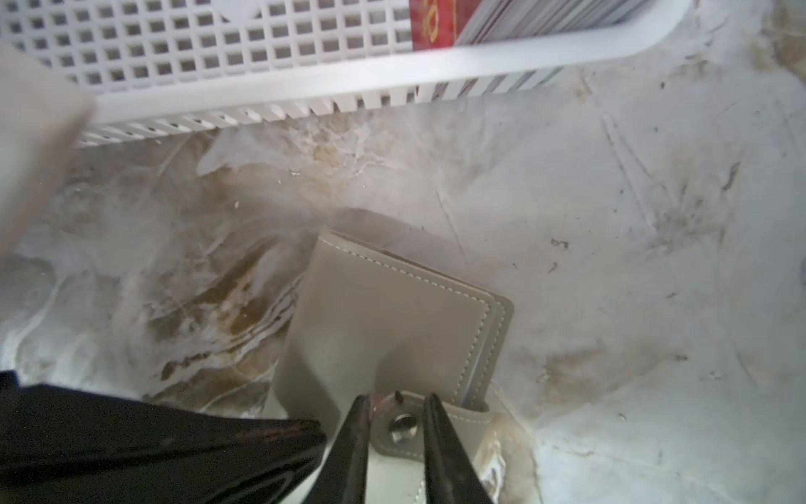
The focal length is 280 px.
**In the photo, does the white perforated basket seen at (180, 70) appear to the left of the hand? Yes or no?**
yes

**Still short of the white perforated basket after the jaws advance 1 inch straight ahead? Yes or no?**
yes

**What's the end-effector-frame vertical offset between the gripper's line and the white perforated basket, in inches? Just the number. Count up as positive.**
3.8

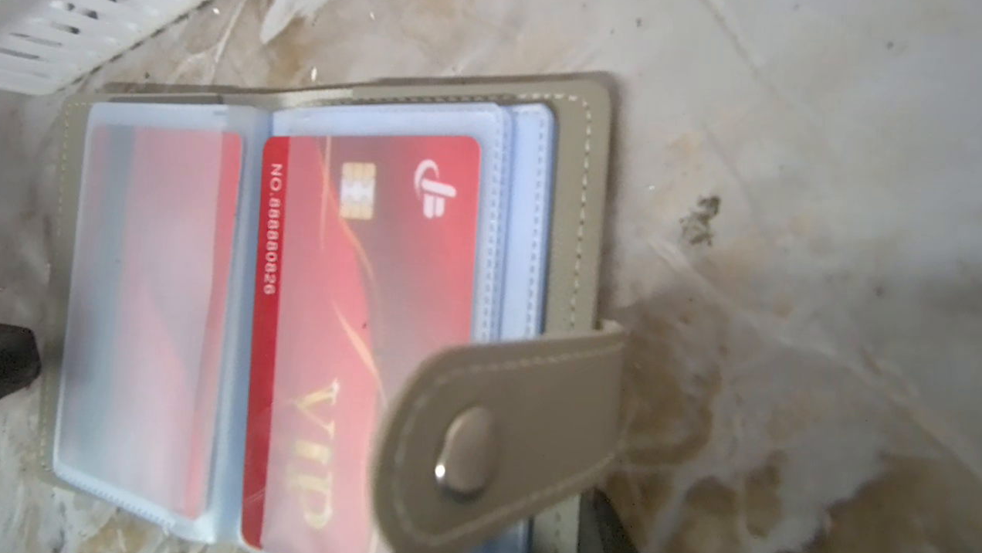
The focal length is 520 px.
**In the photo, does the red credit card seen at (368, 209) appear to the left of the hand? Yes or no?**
yes

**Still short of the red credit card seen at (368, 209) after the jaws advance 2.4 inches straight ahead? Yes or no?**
no

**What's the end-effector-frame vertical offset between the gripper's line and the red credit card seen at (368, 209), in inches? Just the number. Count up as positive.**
1.7

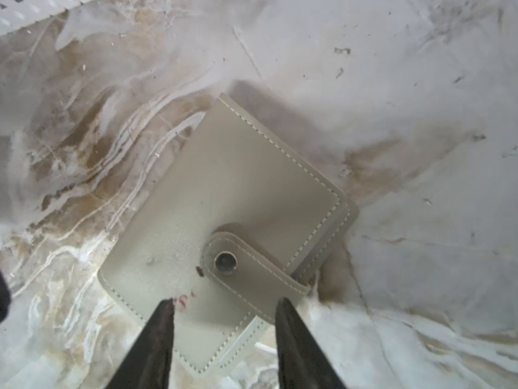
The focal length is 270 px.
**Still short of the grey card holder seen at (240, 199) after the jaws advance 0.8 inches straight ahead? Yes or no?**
yes

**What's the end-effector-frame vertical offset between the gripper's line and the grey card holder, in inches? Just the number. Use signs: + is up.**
0.8

